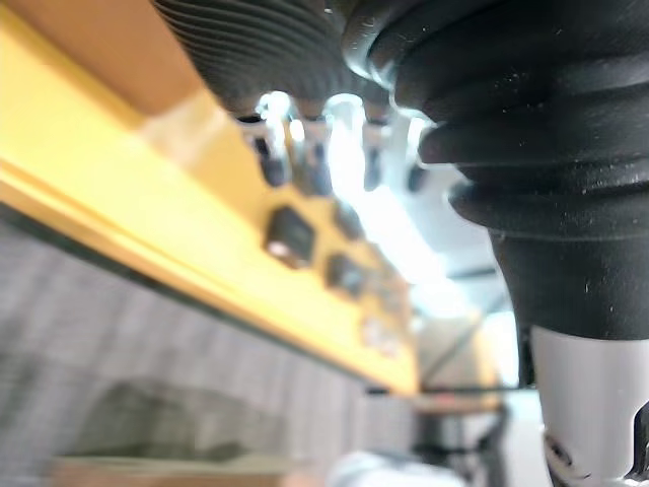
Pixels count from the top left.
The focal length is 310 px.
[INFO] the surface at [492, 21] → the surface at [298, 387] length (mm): 981
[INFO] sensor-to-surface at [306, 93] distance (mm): 91
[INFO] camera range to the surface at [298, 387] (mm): 918
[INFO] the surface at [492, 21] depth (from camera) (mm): 53
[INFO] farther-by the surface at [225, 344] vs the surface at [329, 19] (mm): 655
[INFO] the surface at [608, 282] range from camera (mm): 92
